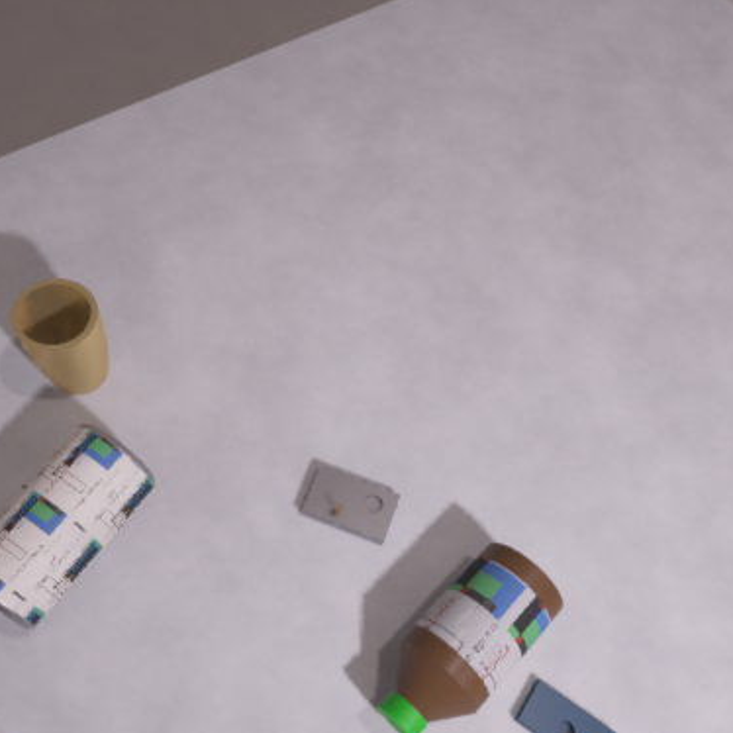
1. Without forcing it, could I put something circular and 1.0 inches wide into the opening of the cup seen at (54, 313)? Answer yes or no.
yes
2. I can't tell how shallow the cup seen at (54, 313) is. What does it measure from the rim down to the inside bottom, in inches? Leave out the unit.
3.1
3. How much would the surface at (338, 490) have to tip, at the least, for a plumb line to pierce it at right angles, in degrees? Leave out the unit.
0
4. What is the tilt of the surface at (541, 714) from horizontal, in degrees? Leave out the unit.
0
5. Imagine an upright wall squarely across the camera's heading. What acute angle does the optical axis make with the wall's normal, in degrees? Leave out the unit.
62
